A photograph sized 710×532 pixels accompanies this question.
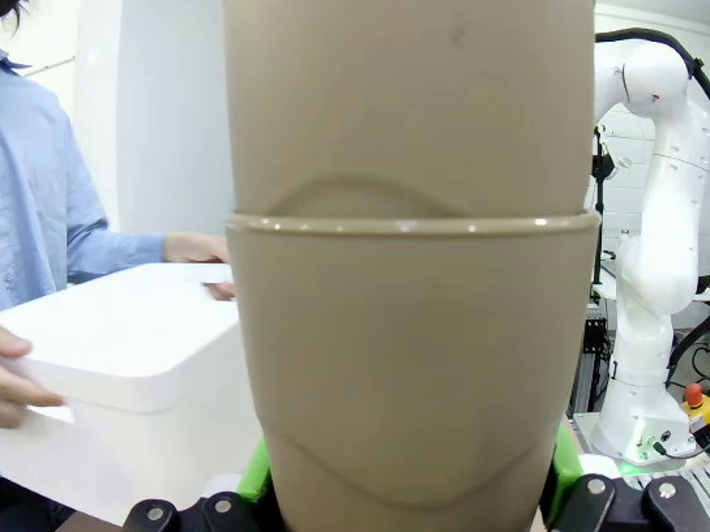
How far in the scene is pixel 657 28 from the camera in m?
2.837

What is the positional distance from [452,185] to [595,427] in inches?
35.70

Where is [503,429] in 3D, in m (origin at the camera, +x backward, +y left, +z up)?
(-0.077, -0.026, -0.029)

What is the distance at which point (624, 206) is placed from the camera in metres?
2.959

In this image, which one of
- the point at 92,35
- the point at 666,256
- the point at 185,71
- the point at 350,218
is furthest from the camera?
the point at 185,71

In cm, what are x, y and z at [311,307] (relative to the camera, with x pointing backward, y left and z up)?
(-7.3, 0.7, -0.6)

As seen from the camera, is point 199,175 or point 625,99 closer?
point 625,99

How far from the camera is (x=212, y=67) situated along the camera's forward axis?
261.6cm

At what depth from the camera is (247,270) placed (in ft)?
0.266

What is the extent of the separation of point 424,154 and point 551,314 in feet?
0.111

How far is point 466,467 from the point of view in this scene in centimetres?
7.7

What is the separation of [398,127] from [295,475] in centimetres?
6.8

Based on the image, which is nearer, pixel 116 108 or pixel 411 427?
pixel 411 427

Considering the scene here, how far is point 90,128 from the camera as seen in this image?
68.71 inches

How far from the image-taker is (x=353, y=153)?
6.7 cm

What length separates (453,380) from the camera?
0.235 ft

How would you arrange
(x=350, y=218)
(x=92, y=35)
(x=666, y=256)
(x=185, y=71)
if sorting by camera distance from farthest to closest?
1. (x=185, y=71)
2. (x=92, y=35)
3. (x=666, y=256)
4. (x=350, y=218)

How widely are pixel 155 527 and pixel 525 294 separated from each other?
0.086 meters

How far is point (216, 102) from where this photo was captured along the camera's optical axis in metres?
2.710

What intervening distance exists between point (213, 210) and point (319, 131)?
2.825m

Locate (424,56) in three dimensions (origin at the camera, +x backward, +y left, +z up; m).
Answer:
(-0.061, -0.009, 0.029)

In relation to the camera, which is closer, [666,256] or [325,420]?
[325,420]

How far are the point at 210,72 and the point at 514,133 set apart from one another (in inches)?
114.75
